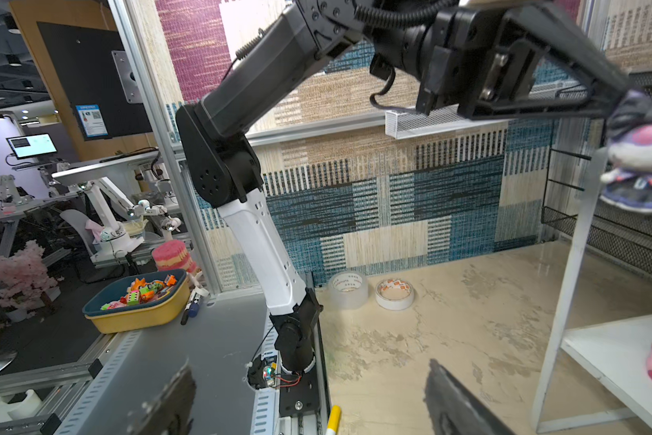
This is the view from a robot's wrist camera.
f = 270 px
The depth of the white tape roll located at (347,285) is 68 centimetres.
In reality, the white tape roll located at (347,285) is 9 centimetres wide.
distance from the shelf leg located at (590,195) to the white tape roll located at (347,285) is roughly 50 centimetres
